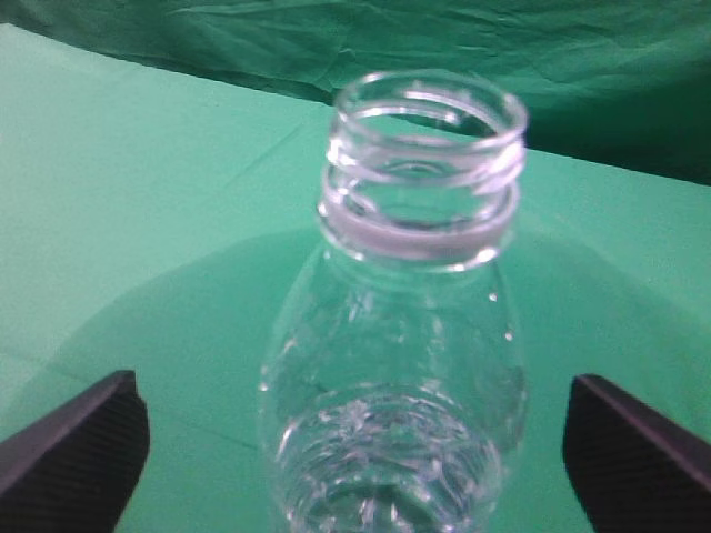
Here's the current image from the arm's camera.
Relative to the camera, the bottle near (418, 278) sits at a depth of 33 cm.
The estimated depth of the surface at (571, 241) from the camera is 36 cm.
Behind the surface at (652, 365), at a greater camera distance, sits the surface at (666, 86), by 16 cm.
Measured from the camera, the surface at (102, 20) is 64 cm away.
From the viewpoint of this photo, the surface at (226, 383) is 26 cm away.
